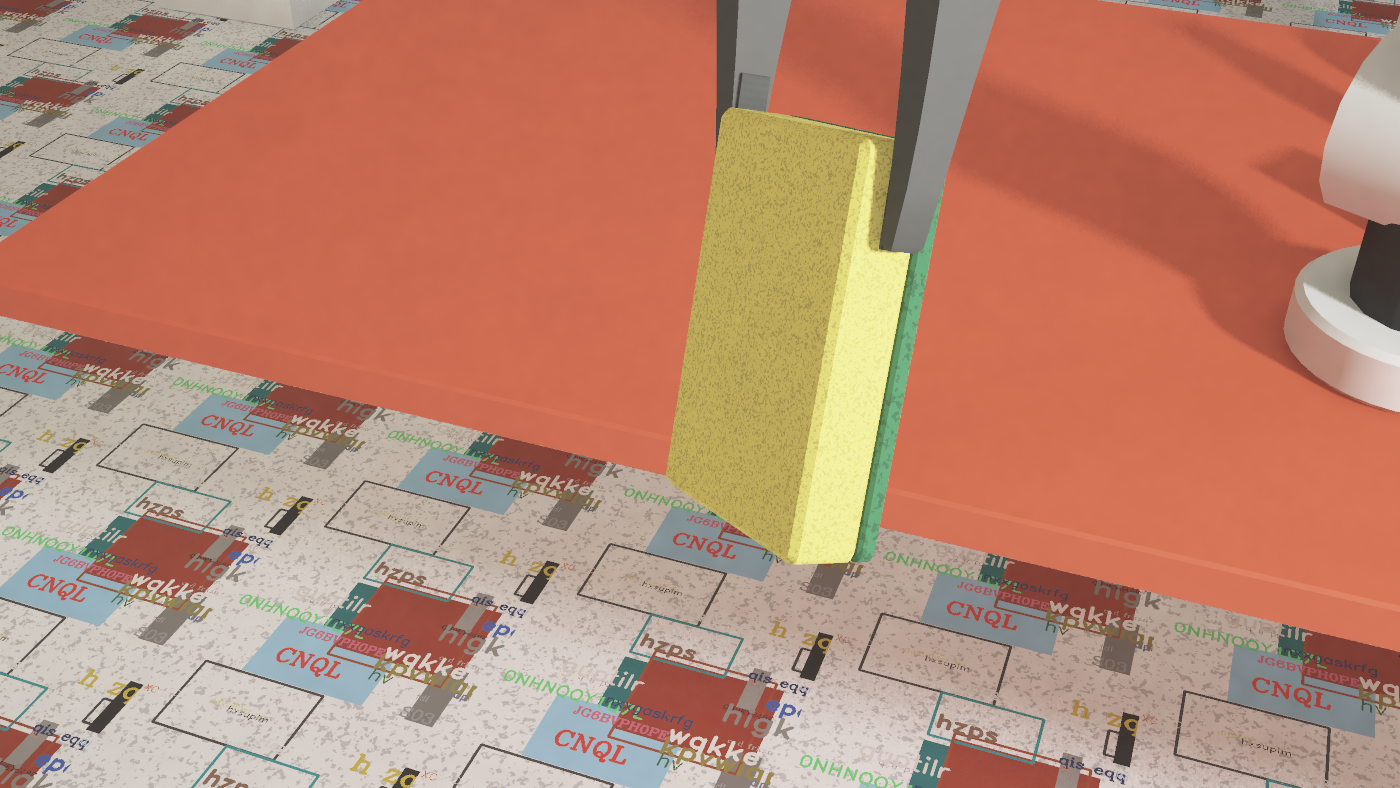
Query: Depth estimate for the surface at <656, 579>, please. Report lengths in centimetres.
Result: 174.8
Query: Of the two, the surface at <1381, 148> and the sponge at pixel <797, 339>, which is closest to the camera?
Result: sponge at pixel <797, 339>
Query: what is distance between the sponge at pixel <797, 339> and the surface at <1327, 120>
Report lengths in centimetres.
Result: 86.3
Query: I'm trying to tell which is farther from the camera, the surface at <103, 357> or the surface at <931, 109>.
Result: surface at <103, 357>
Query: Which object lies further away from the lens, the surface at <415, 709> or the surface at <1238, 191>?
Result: surface at <415, 709>
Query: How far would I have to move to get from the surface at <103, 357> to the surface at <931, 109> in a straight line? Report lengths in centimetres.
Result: 194.5
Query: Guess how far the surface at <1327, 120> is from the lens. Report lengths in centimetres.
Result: 112.3
